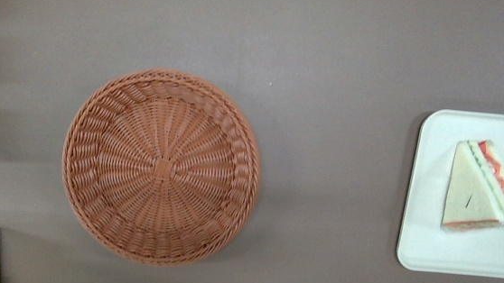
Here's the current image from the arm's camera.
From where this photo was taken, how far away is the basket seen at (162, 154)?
55.5 centimeters

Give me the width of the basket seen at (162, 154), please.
29.0 centimeters

